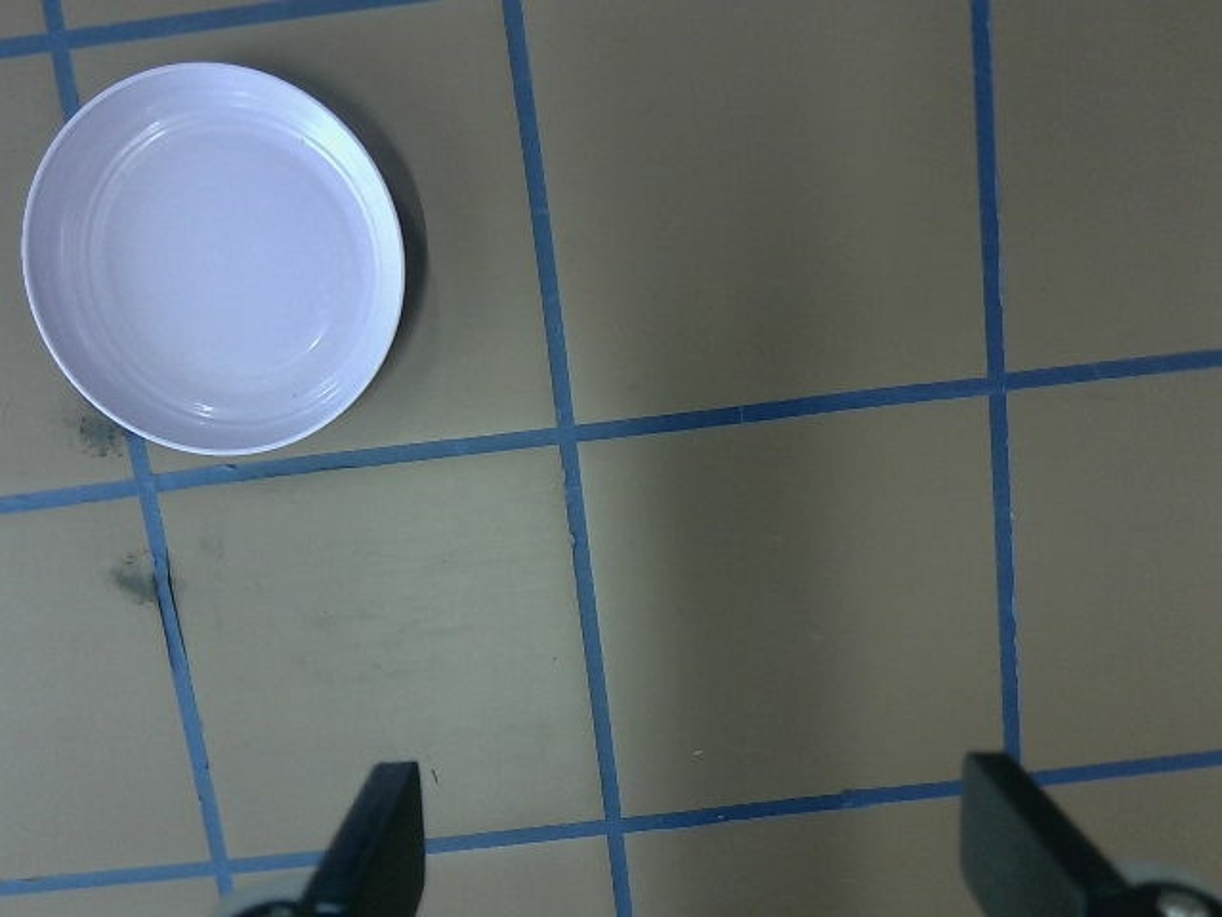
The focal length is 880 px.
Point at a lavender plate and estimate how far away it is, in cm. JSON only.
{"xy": [212, 258], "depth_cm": 47.7}
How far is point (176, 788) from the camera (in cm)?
53.0
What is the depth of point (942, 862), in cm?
53.6
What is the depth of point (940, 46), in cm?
46.2
